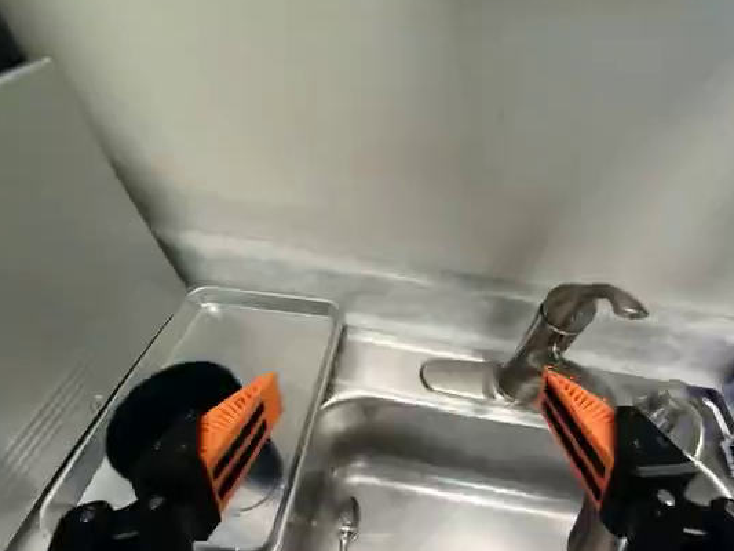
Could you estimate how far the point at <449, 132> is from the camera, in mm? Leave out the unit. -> 328
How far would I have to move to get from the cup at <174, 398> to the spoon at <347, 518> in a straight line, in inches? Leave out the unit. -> 14.3
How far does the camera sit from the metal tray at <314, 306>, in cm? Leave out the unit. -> 50.7
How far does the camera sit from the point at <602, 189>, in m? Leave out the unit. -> 0.324
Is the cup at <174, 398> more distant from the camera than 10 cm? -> Yes
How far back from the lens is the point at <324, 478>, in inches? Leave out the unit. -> 18.8
